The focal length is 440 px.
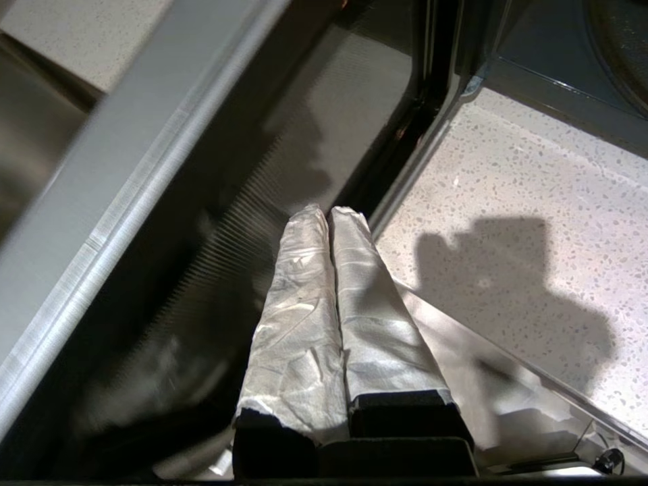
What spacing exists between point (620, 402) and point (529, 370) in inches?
2.34

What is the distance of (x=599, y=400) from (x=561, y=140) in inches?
7.89

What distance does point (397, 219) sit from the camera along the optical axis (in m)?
0.381

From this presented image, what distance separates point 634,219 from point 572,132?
0.081 meters

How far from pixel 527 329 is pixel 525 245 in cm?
6.5

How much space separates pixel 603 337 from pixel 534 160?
0.145 m

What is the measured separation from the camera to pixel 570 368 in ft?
1.103

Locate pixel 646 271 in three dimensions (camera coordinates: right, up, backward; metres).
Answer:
(0.236, -0.021, -0.343)

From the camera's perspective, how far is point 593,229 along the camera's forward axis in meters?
0.355

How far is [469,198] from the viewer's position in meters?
0.376

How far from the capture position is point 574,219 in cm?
35.9

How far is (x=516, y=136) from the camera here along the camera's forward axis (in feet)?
1.248

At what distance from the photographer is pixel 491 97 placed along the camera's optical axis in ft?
1.280

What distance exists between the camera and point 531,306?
35.0 cm

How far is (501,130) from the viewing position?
383 millimetres

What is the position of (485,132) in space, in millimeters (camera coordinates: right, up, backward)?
(135, 93, -385)

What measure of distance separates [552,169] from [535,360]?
0.500ft

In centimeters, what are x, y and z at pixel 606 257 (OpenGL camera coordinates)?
(21.1, -1.1, -34.9)
